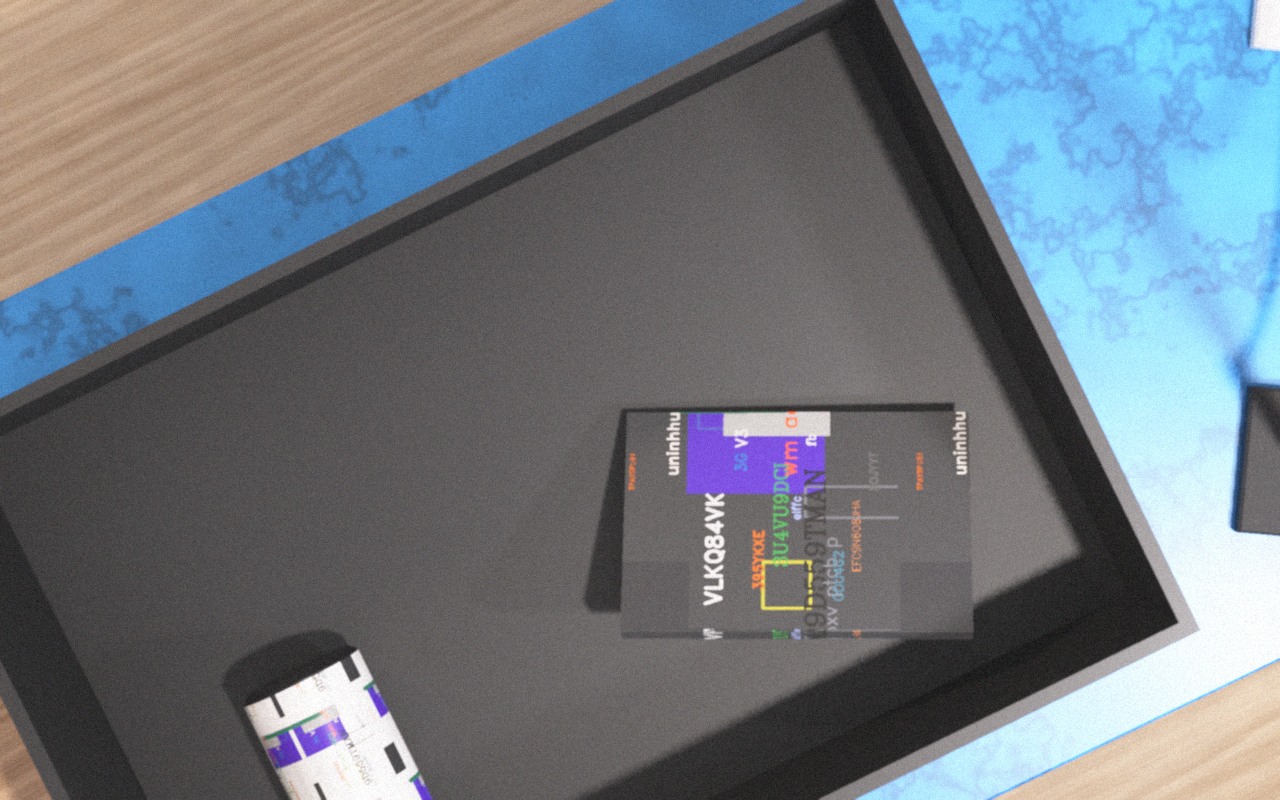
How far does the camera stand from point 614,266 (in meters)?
1.749

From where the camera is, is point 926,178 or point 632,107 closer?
point 632,107

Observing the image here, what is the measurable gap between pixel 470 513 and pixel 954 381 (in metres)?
0.300

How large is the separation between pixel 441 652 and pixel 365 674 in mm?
62

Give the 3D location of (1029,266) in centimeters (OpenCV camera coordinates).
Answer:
(23.3, -8.0, 175.2)

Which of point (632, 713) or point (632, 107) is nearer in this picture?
point (632, 107)

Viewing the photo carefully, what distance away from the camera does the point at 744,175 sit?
1.747 meters

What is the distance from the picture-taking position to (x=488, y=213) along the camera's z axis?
5.735 feet

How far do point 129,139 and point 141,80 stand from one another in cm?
5.0

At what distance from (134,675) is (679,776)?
332 millimetres

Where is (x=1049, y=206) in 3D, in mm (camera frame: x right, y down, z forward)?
(245, -116, 1751)

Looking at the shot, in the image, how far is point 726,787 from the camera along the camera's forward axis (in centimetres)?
175.8

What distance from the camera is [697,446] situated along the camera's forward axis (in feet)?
5.668

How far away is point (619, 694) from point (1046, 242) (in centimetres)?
37.2

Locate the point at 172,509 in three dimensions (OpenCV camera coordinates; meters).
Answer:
(-0.280, 0.066, 1.754)

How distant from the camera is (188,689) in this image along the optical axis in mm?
1757

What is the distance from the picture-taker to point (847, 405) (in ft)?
5.745

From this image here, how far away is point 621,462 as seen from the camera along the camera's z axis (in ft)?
5.749

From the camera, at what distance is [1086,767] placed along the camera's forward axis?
8.084 feet

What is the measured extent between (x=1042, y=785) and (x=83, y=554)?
1005mm
